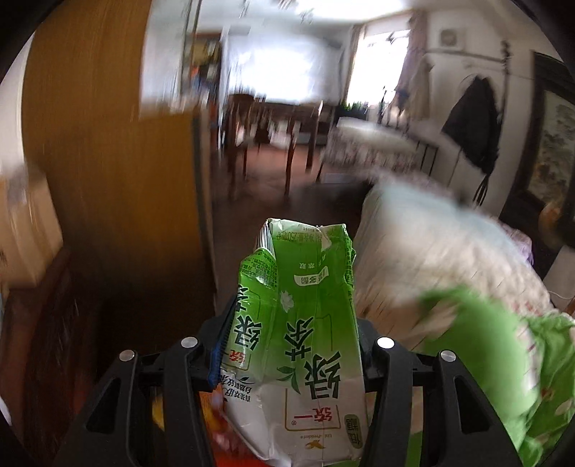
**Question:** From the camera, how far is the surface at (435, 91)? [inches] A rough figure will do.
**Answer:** I'd estimate 58 inches.

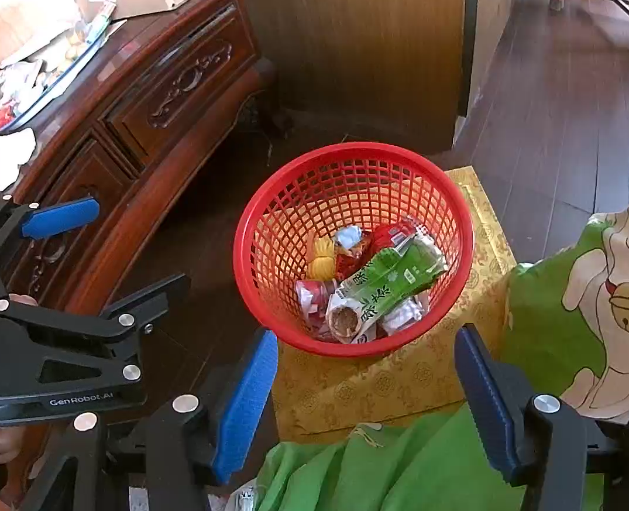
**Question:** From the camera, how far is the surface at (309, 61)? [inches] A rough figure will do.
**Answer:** I'd estimate 28 inches.

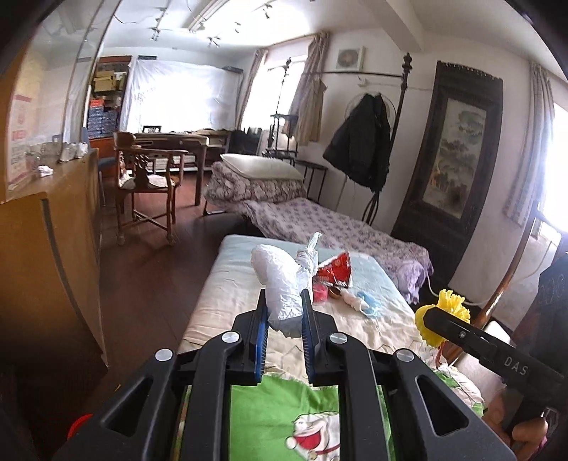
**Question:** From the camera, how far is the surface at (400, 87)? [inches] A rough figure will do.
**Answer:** I'd estimate 53 inches.

